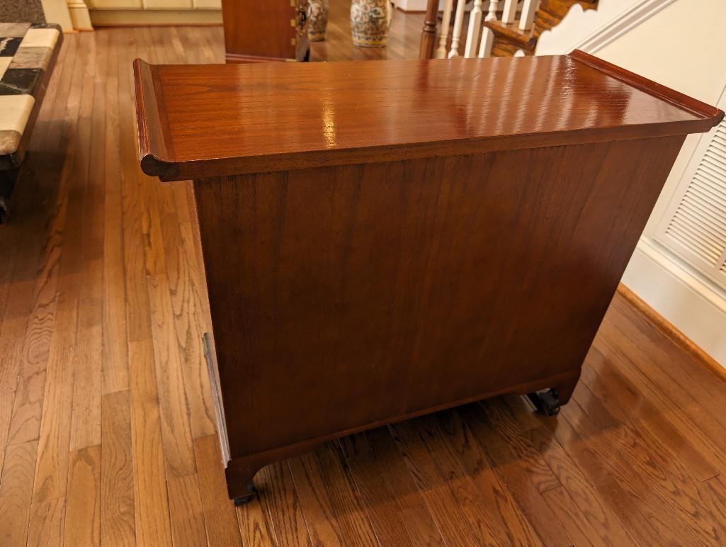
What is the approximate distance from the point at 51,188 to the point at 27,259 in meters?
0.54

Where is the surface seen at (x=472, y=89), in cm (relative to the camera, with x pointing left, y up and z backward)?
(-22, 37, -115)

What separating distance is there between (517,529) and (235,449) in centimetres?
67

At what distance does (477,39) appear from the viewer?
2713mm

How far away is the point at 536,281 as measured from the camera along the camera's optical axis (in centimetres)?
124

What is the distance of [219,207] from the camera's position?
2.83 feet

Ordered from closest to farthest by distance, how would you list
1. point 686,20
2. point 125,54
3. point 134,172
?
point 686,20 < point 134,172 < point 125,54

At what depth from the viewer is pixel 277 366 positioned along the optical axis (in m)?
1.12

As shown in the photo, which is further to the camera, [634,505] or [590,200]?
[634,505]

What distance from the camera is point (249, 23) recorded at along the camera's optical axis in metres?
3.18

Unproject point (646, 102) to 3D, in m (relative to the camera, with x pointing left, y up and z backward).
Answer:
(-0.58, 0.35, -1.15)

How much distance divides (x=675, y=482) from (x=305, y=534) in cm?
94

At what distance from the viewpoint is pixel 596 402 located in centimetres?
164

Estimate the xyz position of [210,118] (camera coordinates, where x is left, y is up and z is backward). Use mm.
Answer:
(248, 252, -920)

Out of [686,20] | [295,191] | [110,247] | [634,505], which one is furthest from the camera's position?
[110,247]

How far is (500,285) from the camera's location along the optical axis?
1.21 m

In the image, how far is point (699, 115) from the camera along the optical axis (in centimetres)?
111

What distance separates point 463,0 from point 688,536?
2.40 m

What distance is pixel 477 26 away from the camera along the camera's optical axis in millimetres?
2652

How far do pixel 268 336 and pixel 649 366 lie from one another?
51.3 inches

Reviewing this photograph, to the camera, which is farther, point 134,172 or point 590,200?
point 134,172

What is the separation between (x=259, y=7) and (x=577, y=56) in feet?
7.45

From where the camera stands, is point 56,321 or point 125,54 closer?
point 56,321
